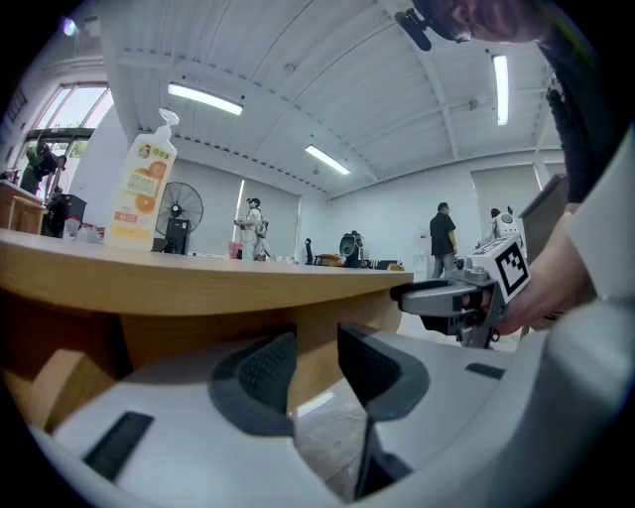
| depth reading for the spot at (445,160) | 7.4 feet. |
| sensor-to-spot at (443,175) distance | 8.2 feet. |
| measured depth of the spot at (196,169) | 8.6 feet. |
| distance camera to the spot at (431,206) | 8.9 feet. |
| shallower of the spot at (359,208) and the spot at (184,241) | The spot at (184,241). |
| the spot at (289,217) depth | 14.0 feet. |
